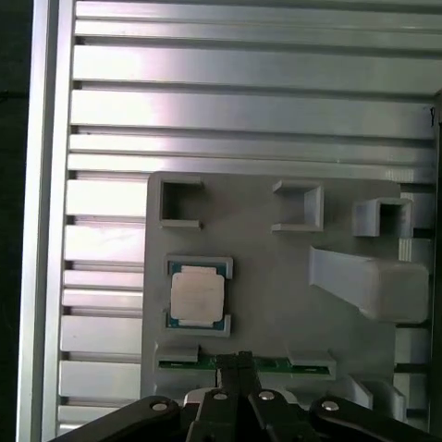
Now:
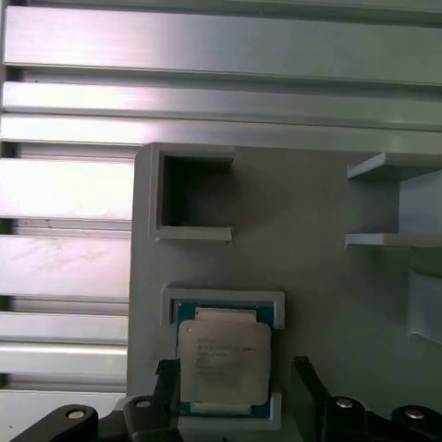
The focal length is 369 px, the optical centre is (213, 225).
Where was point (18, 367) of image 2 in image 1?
[79, 303]
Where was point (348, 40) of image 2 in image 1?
[275, 107]
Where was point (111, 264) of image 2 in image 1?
[133, 242]
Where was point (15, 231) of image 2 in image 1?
[76, 223]
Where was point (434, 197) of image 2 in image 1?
[313, 203]
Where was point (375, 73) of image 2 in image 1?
[292, 127]
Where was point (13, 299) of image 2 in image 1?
[76, 263]
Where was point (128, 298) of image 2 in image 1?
[144, 261]
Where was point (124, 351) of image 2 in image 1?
[141, 293]
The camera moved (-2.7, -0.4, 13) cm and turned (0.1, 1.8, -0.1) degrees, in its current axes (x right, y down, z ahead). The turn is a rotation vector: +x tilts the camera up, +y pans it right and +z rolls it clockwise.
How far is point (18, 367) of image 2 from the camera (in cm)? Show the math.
Same point in image 1: (79, 303)
Lens distortion: small
With the camera's turn undone = (79, 303) rotated by (-0.1, -1.8, 0.1) degrees = (66, 304)
Shift in y = 304 − 367 = -63 px
Pixels from centre = 304 − 225 = 79 px
Depth = (focal length × move down − pixels from centre × move ahead) / shift = (369 × (-0.4) − 79 × 13) / (-63) = (-147.6 − 1027) / (-63) = -1174.6 / (-63) = 18.6 cm
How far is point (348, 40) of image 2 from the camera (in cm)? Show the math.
Same point in image 1: (275, 107)
Lens distortion: small
With the camera's turn undone = (275, 107) rotated by (-0.1, -1.8, 0.1) degrees = (263, 108)
Shift in x = 263 − 348 = -85 px
Pixels from centre = 263 − 213 = 50 px
Depth = (focal length × move right − pixels from centre × move ahead) / shift = (369 × (-2.7) − 50 × 13) / (-85) = (-996.3 − 650) / (-85) = -1646.3 / (-85) = 19.4 cm
